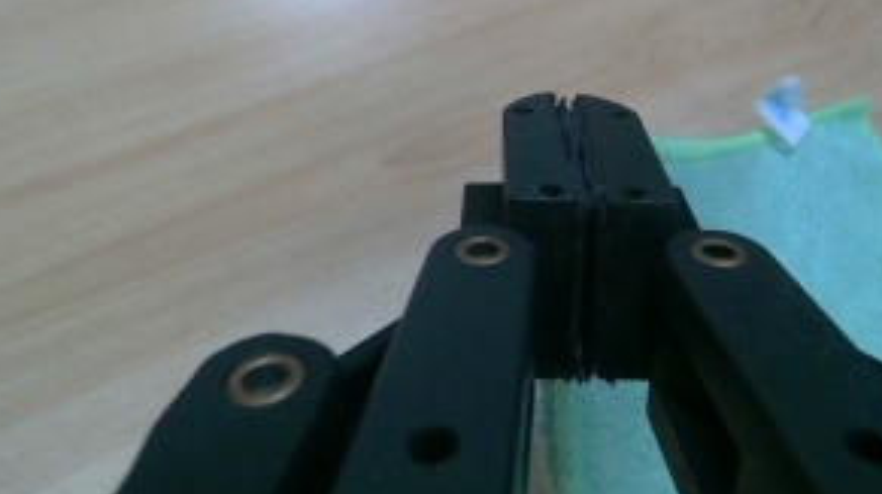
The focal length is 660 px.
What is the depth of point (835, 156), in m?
0.274
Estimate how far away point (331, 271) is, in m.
0.219
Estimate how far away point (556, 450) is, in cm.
19.7
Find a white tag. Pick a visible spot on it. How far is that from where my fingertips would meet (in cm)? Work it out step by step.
Where the fingertips would meet: at (550, 132), depth ≈ 10.8 cm
White tag: at (783, 113), depth ≈ 28.3 cm
Ahead = object depth - fingertip depth = 28.3 - 10.8 = 17.5 cm
Right of the fingertips ≈ 10.8 cm
Down from the fingertips ≈ -1.6 cm
Distance = sqrt(ahead^2 + right^2 + down^2) = sqrt(17.5^2 + 10.8^2 + (-1.6)^2) = 20.6 cm
